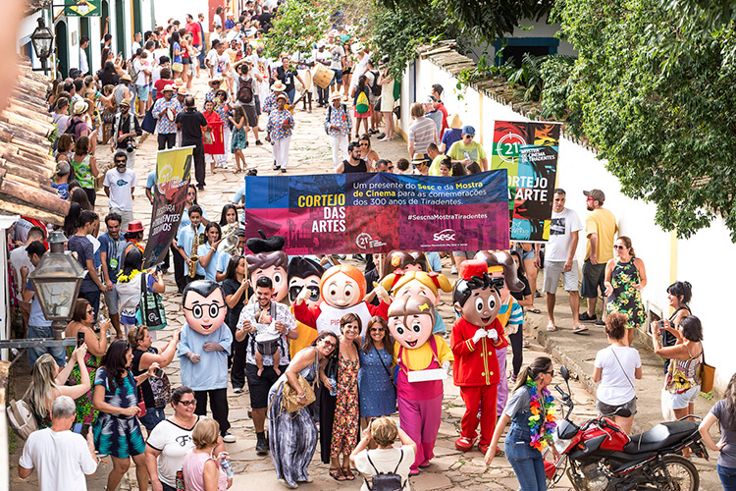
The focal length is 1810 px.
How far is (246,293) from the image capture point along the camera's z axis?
715 inches

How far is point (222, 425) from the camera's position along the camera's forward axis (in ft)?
55.3

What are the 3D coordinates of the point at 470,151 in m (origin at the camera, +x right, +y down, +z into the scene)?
(1.60, -1.46, 28.12)

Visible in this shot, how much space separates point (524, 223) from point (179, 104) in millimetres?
13788

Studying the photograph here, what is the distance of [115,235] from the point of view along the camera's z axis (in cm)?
2055

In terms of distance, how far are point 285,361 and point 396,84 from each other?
29770 millimetres

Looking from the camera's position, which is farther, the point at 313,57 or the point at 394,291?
the point at 313,57

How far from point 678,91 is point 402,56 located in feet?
90.6

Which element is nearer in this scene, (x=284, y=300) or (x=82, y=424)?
(x=82, y=424)

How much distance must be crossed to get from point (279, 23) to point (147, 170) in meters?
13.7

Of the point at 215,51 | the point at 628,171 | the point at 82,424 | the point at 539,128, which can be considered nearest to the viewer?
the point at 82,424

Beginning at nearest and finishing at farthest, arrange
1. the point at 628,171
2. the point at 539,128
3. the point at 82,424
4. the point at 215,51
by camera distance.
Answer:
1. the point at 82,424
2. the point at 628,171
3. the point at 539,128
4. the point at 215,51

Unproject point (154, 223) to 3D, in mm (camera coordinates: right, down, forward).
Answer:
(-2363, -244, 20000)

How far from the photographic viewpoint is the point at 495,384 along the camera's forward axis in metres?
16.3

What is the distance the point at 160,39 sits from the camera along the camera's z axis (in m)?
56.4

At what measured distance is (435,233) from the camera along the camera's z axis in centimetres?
1952

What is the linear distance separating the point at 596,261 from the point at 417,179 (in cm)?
391

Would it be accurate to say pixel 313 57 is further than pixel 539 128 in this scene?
Yes

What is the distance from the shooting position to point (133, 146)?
32469 millimetres

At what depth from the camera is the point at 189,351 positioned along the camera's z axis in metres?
15.9

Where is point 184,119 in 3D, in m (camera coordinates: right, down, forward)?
(-3.38, -2.33, 33.37)

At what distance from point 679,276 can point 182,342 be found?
22.7 ft

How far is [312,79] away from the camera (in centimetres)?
5084
